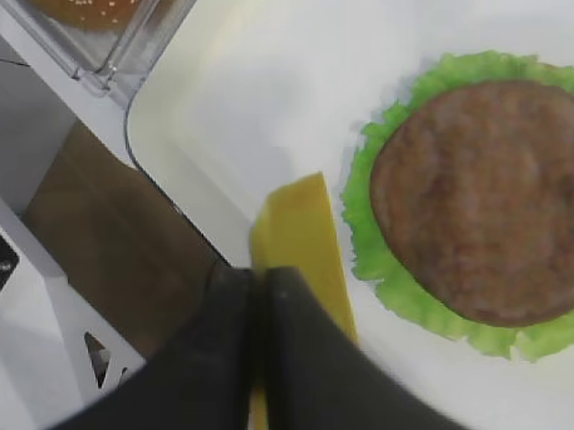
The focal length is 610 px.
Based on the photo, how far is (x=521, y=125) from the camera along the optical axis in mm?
219

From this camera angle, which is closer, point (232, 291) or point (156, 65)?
point (232, 291)

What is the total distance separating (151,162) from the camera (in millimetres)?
323

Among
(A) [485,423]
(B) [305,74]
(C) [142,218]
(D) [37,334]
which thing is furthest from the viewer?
(C) [142,218]

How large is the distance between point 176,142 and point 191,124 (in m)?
0.013

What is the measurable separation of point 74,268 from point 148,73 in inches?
53.04

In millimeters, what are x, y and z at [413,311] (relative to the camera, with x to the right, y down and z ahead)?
(54, 41, 269)

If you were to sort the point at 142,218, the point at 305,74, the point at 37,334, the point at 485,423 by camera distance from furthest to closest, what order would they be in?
the point at 142,218 → the point at 37,334 → the point at 305,74 → the point at 485,423

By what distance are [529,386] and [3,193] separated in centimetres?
147.5

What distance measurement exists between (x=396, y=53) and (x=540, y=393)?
15.9 cm

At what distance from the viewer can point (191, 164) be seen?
1.088 feet

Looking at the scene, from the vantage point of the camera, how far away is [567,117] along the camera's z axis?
0.700 ft

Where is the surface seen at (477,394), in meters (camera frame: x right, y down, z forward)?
(0.083, 0.078, 0.276)

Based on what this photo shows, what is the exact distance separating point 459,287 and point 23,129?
4.413 ft

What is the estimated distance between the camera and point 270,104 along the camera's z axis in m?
0.312

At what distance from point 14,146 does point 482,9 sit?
1340 millimetres

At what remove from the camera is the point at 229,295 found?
103mm

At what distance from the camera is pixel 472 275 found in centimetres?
23.3

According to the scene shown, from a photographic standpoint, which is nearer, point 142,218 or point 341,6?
point 341,6

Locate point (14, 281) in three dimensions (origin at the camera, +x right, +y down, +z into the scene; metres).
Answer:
(-0.209, 0.051, 0.467)

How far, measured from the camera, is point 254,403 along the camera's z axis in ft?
0.399

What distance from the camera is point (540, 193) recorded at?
0.221 metres

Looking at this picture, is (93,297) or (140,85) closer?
(140,85)
